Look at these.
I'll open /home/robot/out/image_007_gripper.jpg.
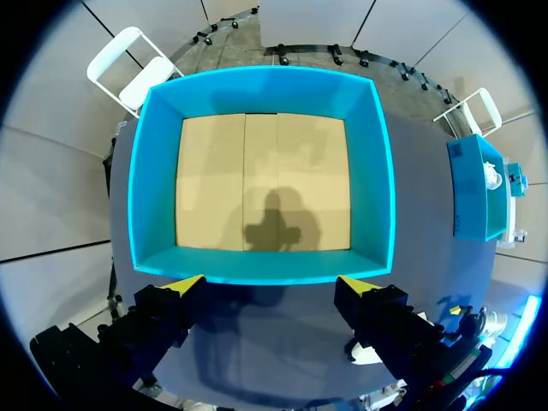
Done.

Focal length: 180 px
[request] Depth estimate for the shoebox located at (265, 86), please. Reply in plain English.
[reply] Along the camera's viewing axis, the shoebox located at (265, 86) is 247 mm out.
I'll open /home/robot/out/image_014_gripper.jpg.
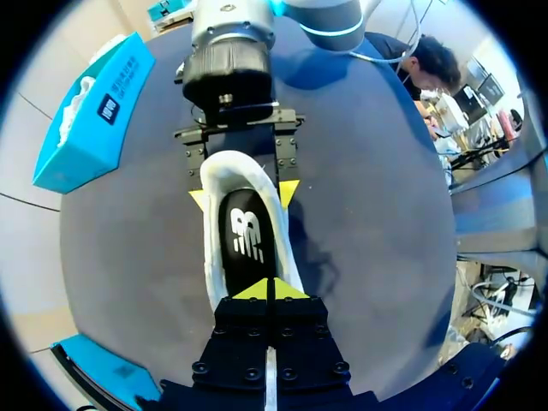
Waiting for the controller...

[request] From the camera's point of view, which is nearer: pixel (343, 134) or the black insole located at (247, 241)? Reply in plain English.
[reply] Looking at pixel (343, 134) and the black insole located at (247, 241), what sits nearer the lens is the black insole located at (247, 241).
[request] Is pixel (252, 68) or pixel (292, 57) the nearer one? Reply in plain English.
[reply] Depth-wise, of pixel (252, 68) and pixel (292, 57), the nearer is pixel (252, 68).
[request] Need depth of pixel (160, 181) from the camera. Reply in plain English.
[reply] From the viewpoint of this photo, pixel (160, 181) is 242 mm away.
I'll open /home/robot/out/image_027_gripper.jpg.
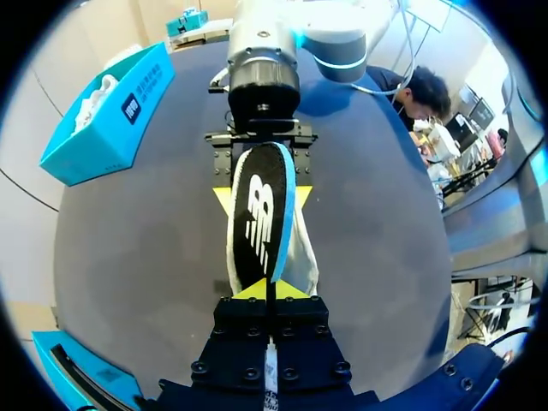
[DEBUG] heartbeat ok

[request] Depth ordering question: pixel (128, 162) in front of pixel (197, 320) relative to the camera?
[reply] No
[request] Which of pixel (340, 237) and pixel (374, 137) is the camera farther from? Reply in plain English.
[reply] Out of pixel (340, 237) and pixel (374, 137), the one further from the camera is pixel (374, 137).
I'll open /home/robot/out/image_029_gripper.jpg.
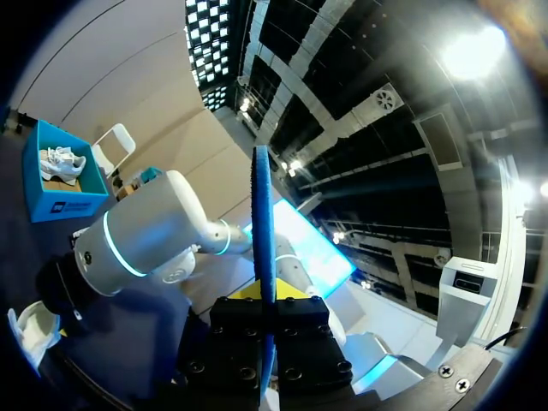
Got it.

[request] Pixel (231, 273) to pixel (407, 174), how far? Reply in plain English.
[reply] The distance of pixel (231, 273) from pixel (407, 174) is about 4642 mm.
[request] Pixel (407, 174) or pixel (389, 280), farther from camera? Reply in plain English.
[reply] Comparing pixel (389, 280) and pixel (407, 174), the more distant object is pixel (389, 280).
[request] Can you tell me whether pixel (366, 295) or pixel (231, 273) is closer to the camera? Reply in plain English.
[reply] In the depth comparison of pixel (366, 295) and pixel (231, 273), the closer one is pixel (231, 273).
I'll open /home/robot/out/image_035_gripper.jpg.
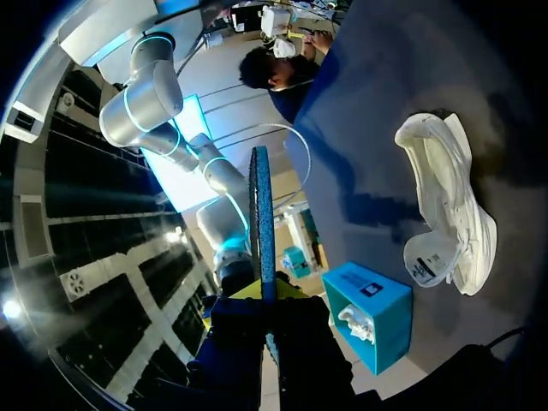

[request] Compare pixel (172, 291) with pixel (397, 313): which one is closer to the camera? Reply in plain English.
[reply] Looking at pixel (172, 291) and pixel (397, 313), the camera sits closer to pixel (397, 313).
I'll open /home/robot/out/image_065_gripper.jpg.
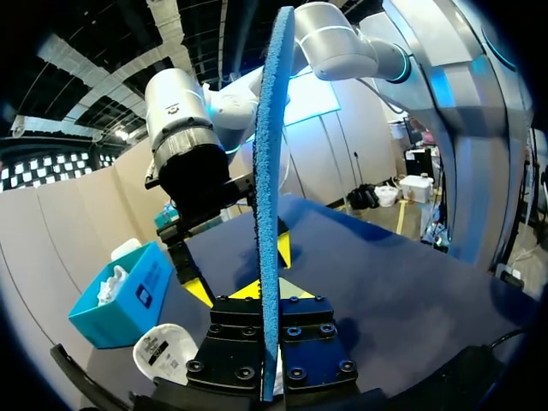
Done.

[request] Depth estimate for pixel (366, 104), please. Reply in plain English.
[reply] Relative to the camera, pixel (366, 104) sits at a depth of 2024 mm.
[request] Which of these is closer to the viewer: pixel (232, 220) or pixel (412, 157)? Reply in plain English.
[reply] In the depth comparison of pixel (232, 220) and pixel (412, 157), the closer one is pixel (232, 220).
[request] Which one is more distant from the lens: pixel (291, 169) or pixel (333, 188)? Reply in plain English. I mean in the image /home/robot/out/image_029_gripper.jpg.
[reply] Of pixel (291, 169) and pixel (333, 188), the more distant from the viewpoint is pixel (291, 169).
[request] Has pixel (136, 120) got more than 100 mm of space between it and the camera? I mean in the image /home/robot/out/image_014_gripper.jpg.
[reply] Yes
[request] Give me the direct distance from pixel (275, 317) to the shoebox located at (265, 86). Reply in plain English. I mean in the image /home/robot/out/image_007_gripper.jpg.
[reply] The 3D distance between pixel (275, 317) and the shoebox located at (265, 86) comes to 446 mm.
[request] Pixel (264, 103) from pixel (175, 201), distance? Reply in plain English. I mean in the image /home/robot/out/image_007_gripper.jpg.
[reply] A string stretched from pixel (264, 103) to pixel (175, 201) would measure 265 mm.
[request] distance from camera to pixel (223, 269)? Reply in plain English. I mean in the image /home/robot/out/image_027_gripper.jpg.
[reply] Seen from the camera, pixel (223, 269) lies at a depth of 226 mm.
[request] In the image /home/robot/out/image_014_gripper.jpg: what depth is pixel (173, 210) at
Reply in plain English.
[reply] The distance between the camera and pixel (173, 210) comes out to 234 mm.
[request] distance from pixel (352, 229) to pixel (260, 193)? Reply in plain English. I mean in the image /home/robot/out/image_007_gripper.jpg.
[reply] The straight-line distance between pixel (352, 229) and pixel (260, 193) is 193 mm.
